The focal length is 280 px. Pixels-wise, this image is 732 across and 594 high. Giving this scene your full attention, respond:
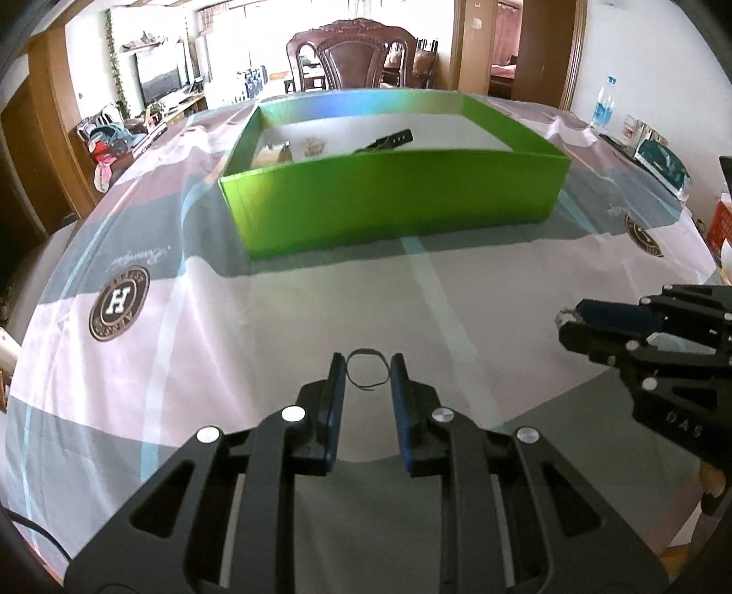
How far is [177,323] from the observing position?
0.165 m

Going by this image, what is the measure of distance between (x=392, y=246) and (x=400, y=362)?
4.56 inches

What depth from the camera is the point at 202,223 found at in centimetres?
21.6

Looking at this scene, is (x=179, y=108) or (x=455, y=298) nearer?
(x=455, y=298)

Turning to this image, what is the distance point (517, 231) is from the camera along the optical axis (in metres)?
0.222

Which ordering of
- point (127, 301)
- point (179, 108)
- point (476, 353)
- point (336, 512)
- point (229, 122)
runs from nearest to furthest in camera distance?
point (336, 512), point (476, 353), point (127, 301), point (229, 122), point (179, 108)

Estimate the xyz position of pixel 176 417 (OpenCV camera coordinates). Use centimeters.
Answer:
(-11.1, 7.5, 12.4)

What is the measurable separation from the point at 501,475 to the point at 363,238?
177mm

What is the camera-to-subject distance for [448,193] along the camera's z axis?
188 mm

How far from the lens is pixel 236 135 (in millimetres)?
401

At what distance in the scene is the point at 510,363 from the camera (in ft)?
0.481

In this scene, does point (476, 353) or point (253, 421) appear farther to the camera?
point (476, 353)

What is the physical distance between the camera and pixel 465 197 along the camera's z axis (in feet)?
0.636

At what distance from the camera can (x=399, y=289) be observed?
0.183m

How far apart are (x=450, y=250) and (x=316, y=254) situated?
10.1cm

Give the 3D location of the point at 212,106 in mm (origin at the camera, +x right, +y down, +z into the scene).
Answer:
(-2520, -3007, 3357)

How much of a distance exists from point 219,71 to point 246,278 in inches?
234.19

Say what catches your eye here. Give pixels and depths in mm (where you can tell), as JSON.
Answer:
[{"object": "carved wooden chair", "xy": [355, 60], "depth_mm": 736}, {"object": "water bottle", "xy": [604, 105]}, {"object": "thin dark ring", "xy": [367, 371]}, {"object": "small pale trinket", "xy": [314, 145], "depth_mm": 311}, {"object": "black watch strap", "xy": [387, 140], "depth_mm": 290}, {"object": "green box", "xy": [394, 201], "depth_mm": 185}]
